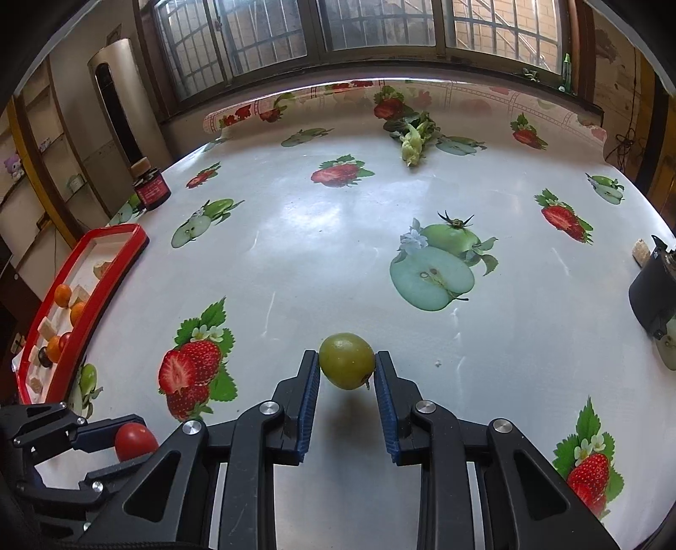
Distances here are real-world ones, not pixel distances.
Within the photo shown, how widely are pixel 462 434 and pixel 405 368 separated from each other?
0.069 m

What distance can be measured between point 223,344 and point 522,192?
326 millimetres

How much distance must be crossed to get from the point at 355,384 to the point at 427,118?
38.8 centimetres

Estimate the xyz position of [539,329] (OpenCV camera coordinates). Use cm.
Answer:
(12.7, 2.5, 13.4)

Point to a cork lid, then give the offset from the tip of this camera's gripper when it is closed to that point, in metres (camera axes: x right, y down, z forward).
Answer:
[141, 167], offset (-0.336, -0.240, 0.163)

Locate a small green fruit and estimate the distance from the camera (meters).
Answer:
(347, 366), 0.112 meters

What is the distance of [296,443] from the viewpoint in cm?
6.7

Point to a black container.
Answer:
(653,292)

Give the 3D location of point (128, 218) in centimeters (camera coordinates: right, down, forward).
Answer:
(-40.3, -13.6, 34.6)

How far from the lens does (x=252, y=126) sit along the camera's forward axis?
0.463 metres

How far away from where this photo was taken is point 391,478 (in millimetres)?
101

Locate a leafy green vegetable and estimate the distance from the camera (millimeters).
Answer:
(412, 140), 273 millimeters

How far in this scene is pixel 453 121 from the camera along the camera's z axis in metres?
0.365

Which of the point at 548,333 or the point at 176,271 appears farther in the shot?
the point at 176,271

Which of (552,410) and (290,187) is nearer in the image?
(552,410)

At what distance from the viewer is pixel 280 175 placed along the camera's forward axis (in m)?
0.308

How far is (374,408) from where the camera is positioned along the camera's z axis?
0.126 metres

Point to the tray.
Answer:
(114, 271)

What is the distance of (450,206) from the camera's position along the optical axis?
221 millimetres

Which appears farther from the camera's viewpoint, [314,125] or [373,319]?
[314,125]

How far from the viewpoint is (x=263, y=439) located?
0.066 metres

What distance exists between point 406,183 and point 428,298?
0.149 m
